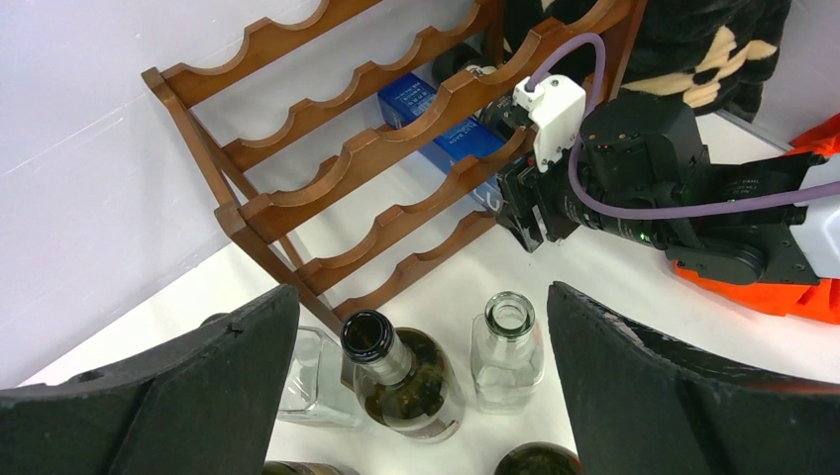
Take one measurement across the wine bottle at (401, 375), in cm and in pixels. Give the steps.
Physical size: about 7.0 cm
Endpoints: (356, 394), (446, 357)
Apparent size = sqrt((446 - 356)^2 + (394 - 357)^2) = 97 px
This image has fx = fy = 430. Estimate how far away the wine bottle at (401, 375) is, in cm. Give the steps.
Depth = focal length * physical size / apparent size = 430 * 7.0 / 97 = 31.0 cm
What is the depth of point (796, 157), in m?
0.273
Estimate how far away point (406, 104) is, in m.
0.577
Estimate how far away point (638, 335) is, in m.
0.096
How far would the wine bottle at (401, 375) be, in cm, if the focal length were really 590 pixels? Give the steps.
Depth = focal length * physical size / apparent size = 590 * 7.0 / 97 = 42.6 cm
